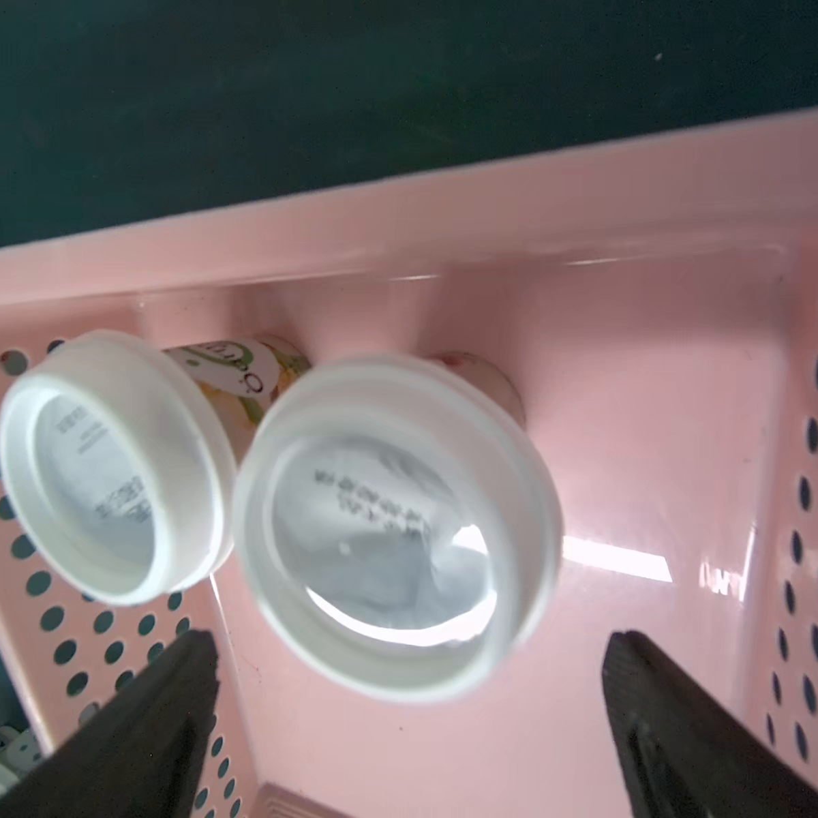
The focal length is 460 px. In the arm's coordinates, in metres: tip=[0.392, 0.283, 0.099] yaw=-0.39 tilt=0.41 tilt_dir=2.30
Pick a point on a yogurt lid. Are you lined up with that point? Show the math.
Yogurt lid: pixel (398, 526)
Going straight down, the gripper lands at: (403, 661)
Error right in the picture ≈ -0.004 m
Error up in the picture ≈ 0.024 m
Picture right, in the arm's axes = (cos(yaw), sin(yaw)) = (cos(-0.39), sin(-0.39)) = (0.925, -0.380)
Picture up, in the arm's axes = (-sin(yaw), cos(yaw)) = (0.380, 0.925)
Move = error right · picture right + error up · picture up = -0.004 · (0.925, -0.380) + 0.024 · (0.380, 0.925) = (0.005, 0.024) m
New position = tip + move = (0.392, 0.283) + (0.005, 0.024) = (0.397, 0.307) m
Distance to move = √(0.005² + 0.024²) = 0.025 m
Lined up (within 0.02 m)? 0.025 ≥ 0.02, so no
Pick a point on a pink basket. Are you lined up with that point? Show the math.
Pink basket: pixel (667, 433)
Going straight down, the gripper lands at: (403, 661)
Error right in the picture ≈ 0.054 m
Error up in the picture ≈ 0.027 m
Picture right, in the arm's axes = (cos(yaw), sin(yaw)) = (cos(-0.39), sin(-0.39)) = (0.925, -0.380)
Picture up, in the arm's axes = (-sin(yaw), cos(yaw)) = (0.380, 0.925)
Move = error right · picture right + error up · picture up = 0.054 · (0.925, -0.380) + 0.027 · (0.380, 0.925) = (0.060, 0.004) m
New position = tip + move = (0.392, 0.283) + (0.060, 0.004) = (0.452, 0.287) m
Distance to move = √(0.060² + 0.004²) = 0.060 m
Lined up (within 0.02 m)? 0.060 ≥ 0.02, so no
